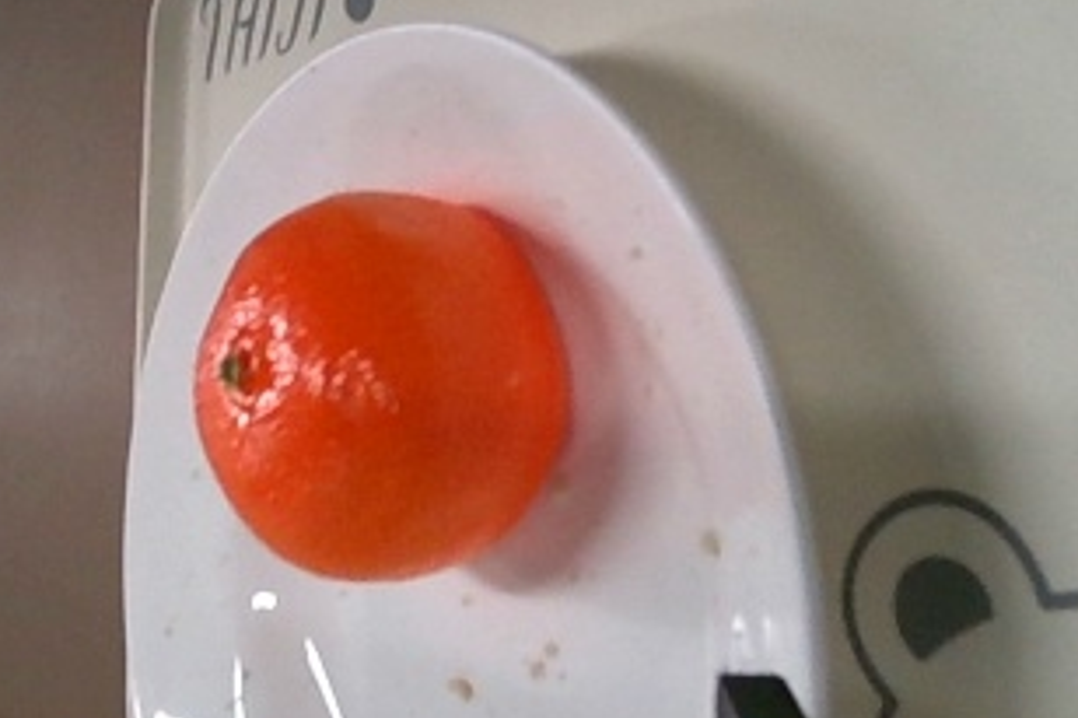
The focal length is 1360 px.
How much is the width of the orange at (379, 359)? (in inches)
2.8

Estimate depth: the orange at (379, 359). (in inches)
9.3

